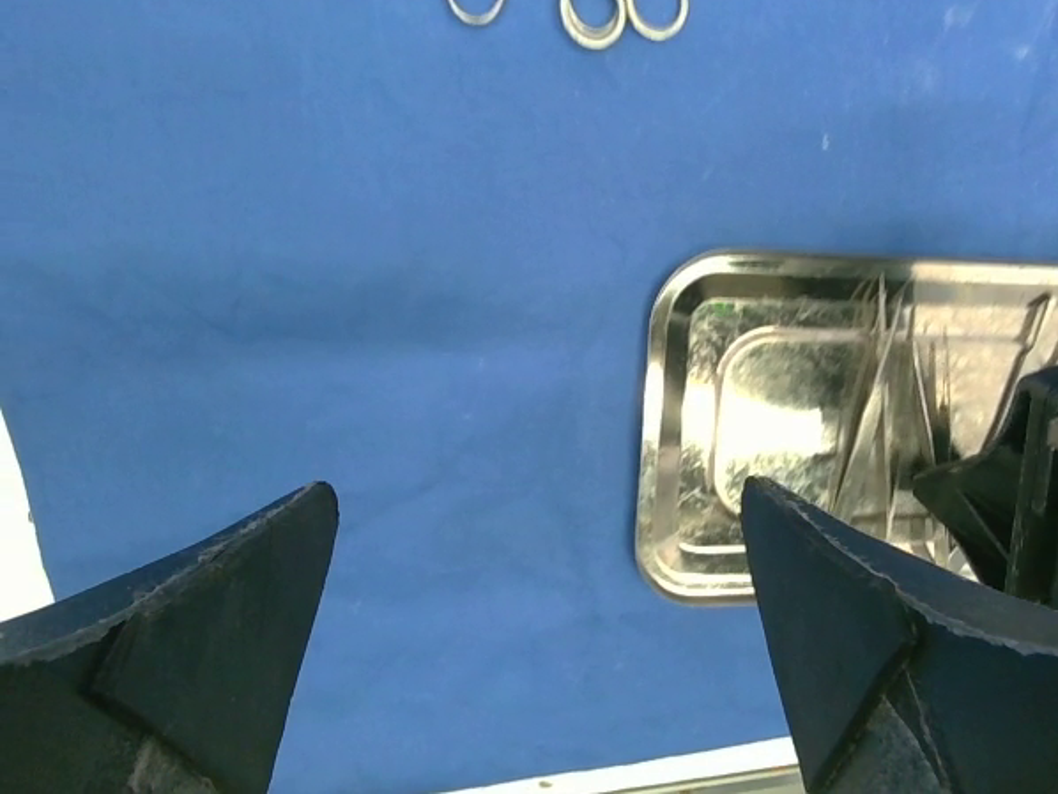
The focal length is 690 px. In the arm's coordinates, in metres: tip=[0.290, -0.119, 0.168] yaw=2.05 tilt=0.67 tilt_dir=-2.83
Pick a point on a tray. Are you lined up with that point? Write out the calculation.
Tray: pixel (820, 374)
Where the gripper would land, going straight down: (507, 368)
Error right in the image ≈ 0.143 m
Error up in the image ≈ -0.006 m
Image right, in the arm's axes = (cos(yaw), sin(yaw)) = (cos(2.05), sin(2.05)) = (-0.461, 0.887)
Image up, in the arm's axes = (-sin(yaw), cos(yaw)) = (-0.887, -0.461)
Move = error right · image right + error up · image up = 0.143 · (-0.461, 0.887) + (-0.006) · (-0.887, -0.461) = (-0.061, 0.130) m
Target = tip + move = (0.290, -0.119) + (-0.061, 0.130) = (0.229, 0.011) m
Distance to move = √((-0.061)² + 0.130²) = 0.144 m
Lined up (within 0.02 m)? 0.144 ≥ 0.02, so no
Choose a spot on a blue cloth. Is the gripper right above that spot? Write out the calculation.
Blue cloth: pixel (351, 237)
Where the gripper would land, going straight down: (507, 368)
Error right in the image ≈ -0.062 m
Error up in the image ≈ 0.054 m
Image right, in the arm's axes = (cos(yaw), sin(yaw)) = (cos(2.05), sin(2.05)) = (-0.461, 0.887)
Image up, in the arm's axes = (-sin(yaw), cos(yaw)) = (-0.887, -0.461)
Move = error right · image right + error up · image up = -0.062 · (-0.461, 0.887) + 0.054 · (-0.887, -0.461) = (-0.019, -0.080) m
Target = tip + move = (0.290, -0.119) + (-0.019, -0.080) = (0.271, -0.199) m
Distance to move = √((-0.019)² + (-0.080)²) = 0.082 m
Lined up (within 0.02 m)? 0.082 ≥ 0.02, so no
